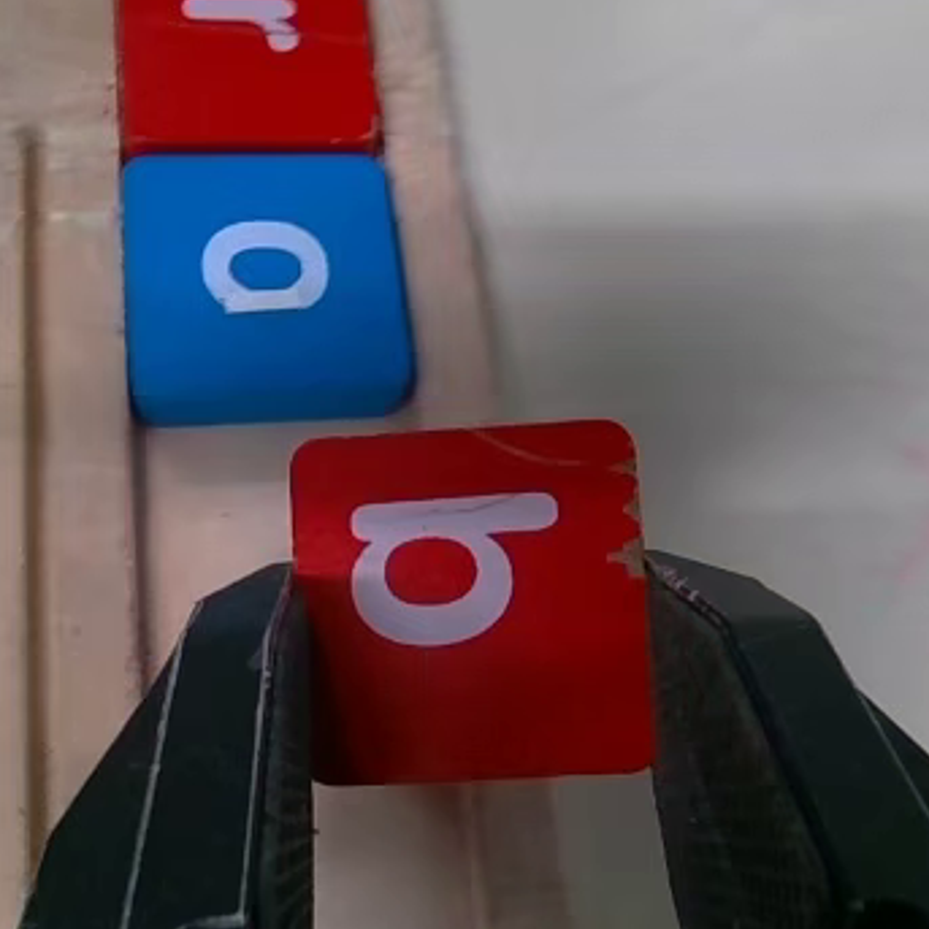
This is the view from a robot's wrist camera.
Question: In the wrist camera image, does the small blue block at pixel (266, 310) need to be moved right or left to be at the wooden tray at pixel (98, 524)?
Answer: Left.

Question: Relative to the small blue block at pixel (266, 310), is the wooden tray at pixel (98, 524) up or down in the image?
Answer: Down.

Question: Assess: is the small blue block at pixel (266, 310) too wide for a finger spread of 4.6 centimeters?
Answer: No.

